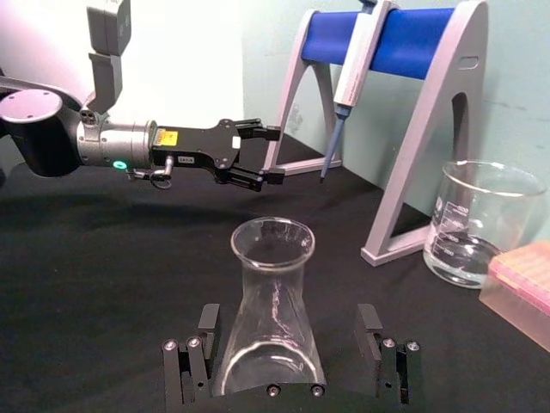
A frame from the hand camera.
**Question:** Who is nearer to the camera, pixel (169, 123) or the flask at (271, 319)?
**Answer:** Closer: the flask at (271, 319)

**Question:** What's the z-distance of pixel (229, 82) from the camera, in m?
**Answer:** About 1.08 m.

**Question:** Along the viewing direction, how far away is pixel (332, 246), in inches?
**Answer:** The camera is 17 in from pixel (332, 246).

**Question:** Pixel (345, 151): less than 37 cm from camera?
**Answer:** no

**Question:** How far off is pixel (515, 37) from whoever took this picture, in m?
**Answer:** 0.36 m.

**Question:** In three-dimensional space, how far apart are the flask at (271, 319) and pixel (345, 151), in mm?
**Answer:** Roughly 533 mm.

